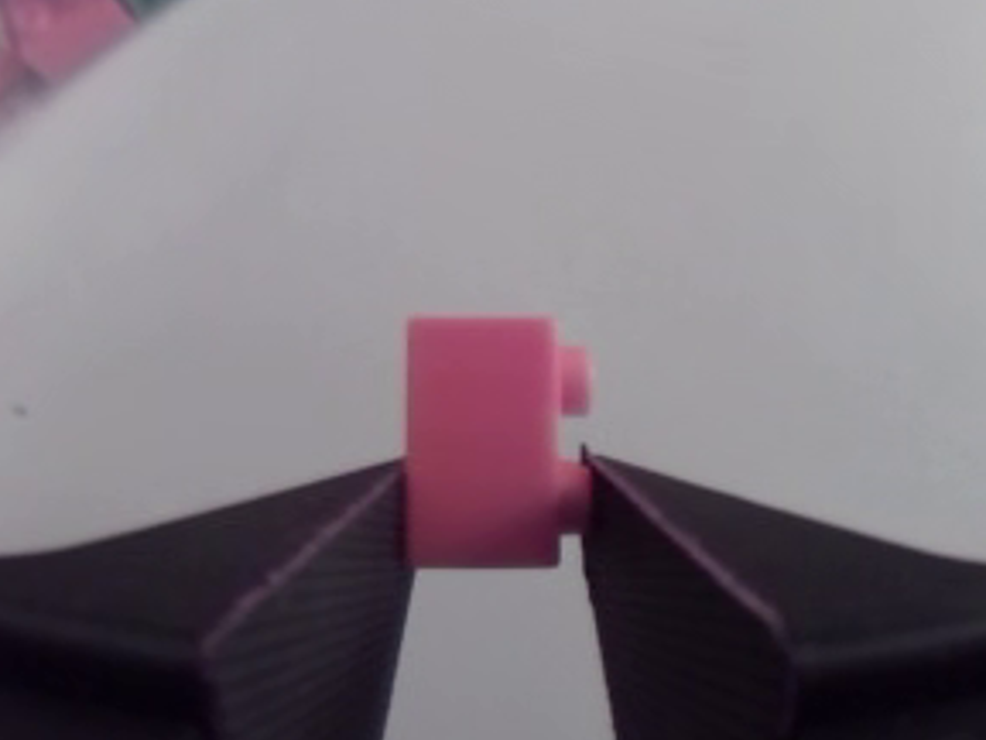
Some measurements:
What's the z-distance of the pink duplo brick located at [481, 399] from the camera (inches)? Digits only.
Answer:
3.7
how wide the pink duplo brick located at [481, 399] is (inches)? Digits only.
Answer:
0.8
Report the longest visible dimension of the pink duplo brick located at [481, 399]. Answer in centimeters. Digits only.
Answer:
3.2
